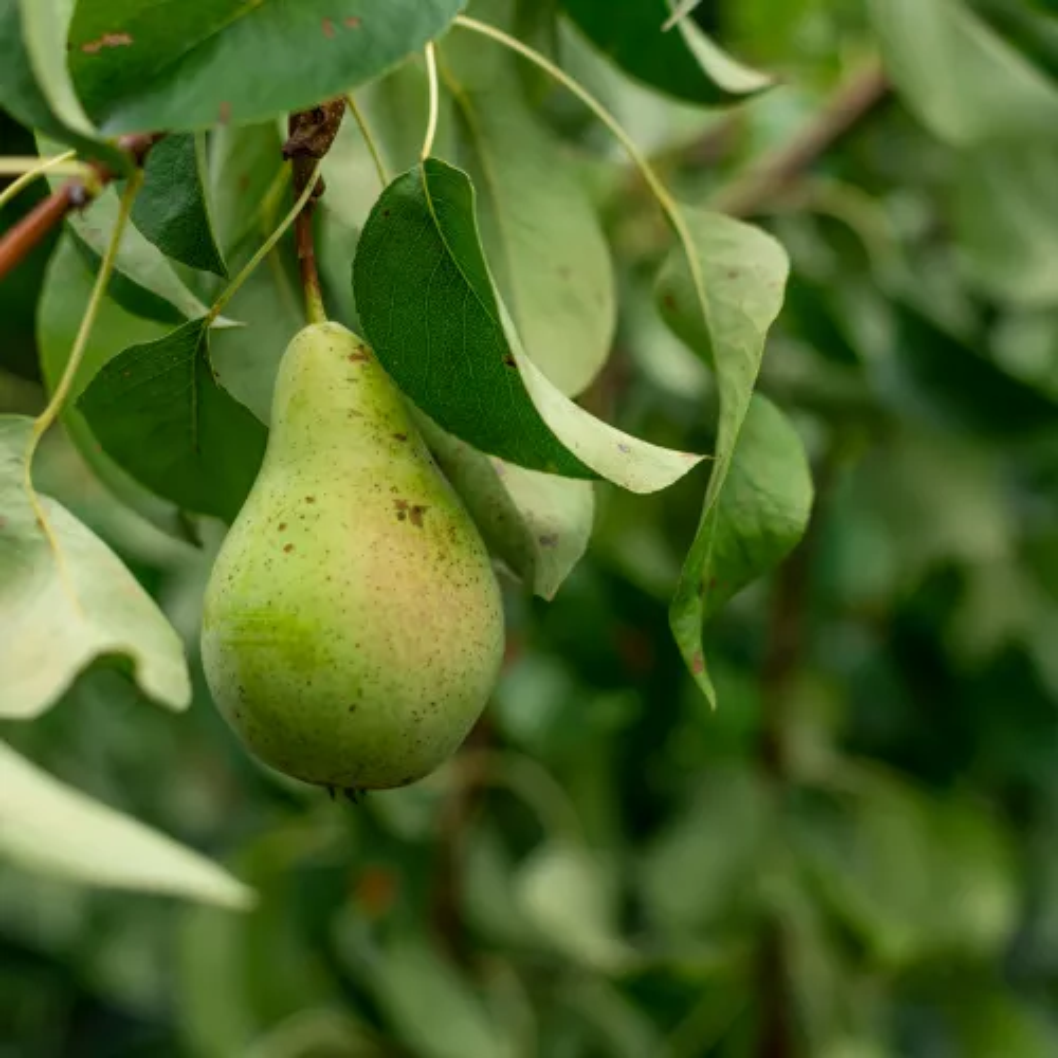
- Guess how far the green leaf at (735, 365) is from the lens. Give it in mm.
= 553
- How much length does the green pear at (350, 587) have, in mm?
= 90
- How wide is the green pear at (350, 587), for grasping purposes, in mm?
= 56
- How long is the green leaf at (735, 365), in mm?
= 105
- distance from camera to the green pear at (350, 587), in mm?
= 494
